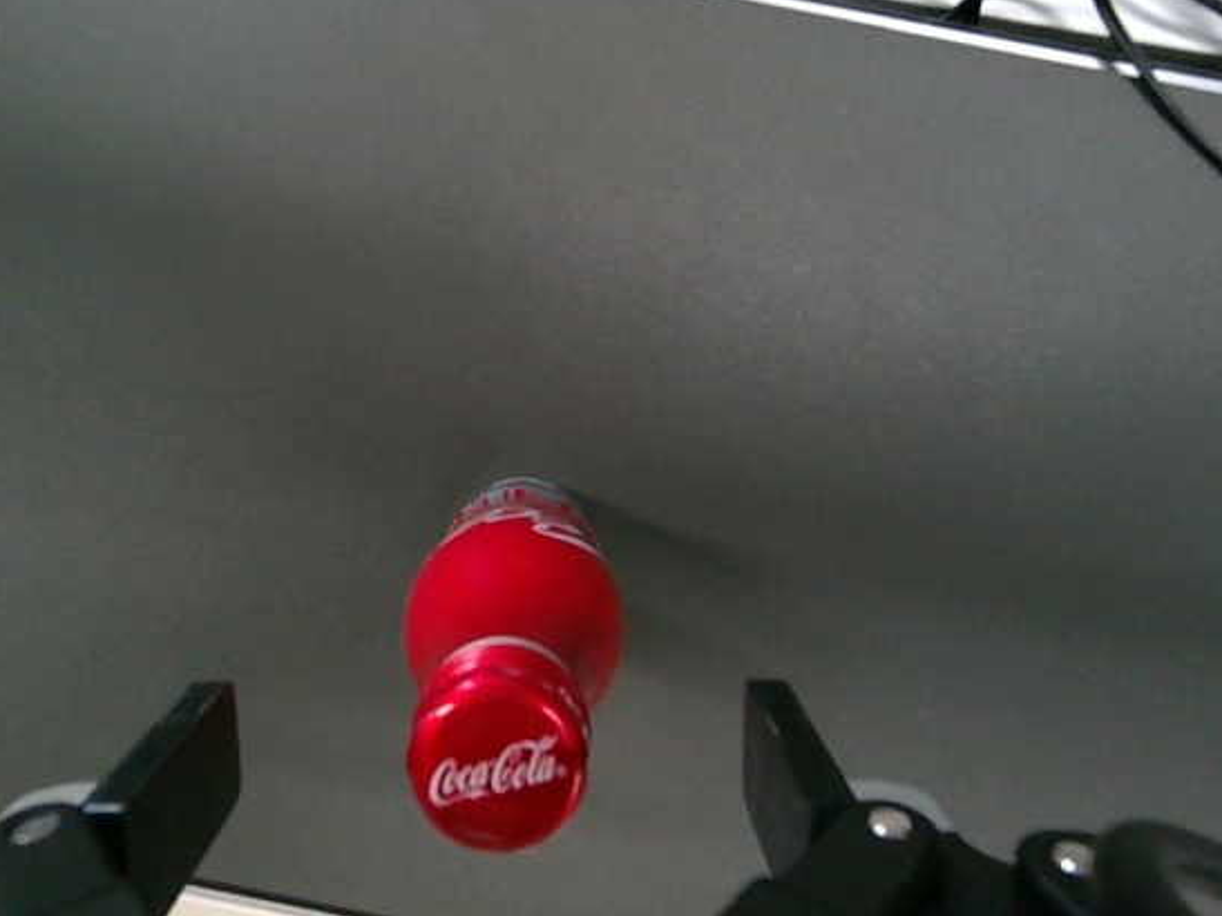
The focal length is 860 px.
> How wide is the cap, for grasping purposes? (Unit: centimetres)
2.8
